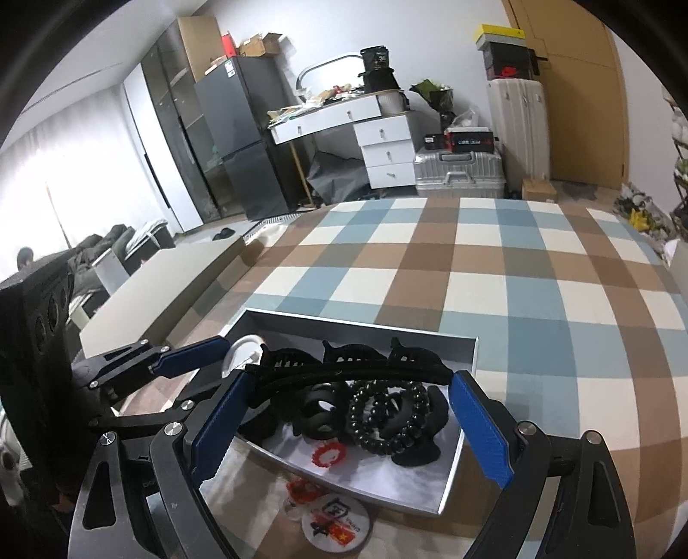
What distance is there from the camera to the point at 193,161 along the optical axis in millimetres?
1994

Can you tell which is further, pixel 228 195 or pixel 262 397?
pixel 228 195

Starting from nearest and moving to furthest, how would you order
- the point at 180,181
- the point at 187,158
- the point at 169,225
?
the point at 187,158 < the point at 180,181 < the point at 169,225

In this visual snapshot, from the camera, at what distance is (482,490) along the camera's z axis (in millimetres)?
118

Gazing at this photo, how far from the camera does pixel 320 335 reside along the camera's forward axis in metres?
0.196

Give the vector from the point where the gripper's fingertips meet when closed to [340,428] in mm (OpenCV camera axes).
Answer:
(-8, 42, 17)

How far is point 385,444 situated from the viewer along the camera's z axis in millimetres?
123

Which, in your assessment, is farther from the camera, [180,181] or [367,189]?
[180,181]

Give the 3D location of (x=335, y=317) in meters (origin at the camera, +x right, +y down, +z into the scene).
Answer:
(-0.017, 0.020, 0.277)

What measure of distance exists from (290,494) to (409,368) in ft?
0.358

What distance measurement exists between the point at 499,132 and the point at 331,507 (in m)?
1.703

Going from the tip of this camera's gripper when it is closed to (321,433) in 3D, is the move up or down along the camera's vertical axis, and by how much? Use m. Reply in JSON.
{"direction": "down", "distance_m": 0.046}

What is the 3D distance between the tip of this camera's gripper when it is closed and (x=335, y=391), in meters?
0.044

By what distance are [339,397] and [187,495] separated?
0.413 ft

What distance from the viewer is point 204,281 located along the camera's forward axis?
367 mm

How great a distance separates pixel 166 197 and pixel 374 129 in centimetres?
257.7

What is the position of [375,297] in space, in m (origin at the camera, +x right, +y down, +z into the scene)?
(0.025, -0.001, 0.286)

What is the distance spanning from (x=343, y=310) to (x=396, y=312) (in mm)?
58

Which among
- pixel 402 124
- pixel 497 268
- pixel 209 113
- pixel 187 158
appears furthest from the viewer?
pixel 187 158

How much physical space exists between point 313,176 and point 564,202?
5.805 feet

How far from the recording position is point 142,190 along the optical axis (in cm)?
223.7

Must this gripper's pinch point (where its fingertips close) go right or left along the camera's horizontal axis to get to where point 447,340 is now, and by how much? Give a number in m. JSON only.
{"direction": "right", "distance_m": 0.055}

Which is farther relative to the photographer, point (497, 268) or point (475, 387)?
point (497, 268)

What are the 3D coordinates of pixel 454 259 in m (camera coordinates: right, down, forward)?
(0.124, -0.047, 0.302)

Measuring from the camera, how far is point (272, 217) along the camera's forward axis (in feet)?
6.856

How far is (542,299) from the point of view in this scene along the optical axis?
0.217 meters

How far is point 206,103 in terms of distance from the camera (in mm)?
1427
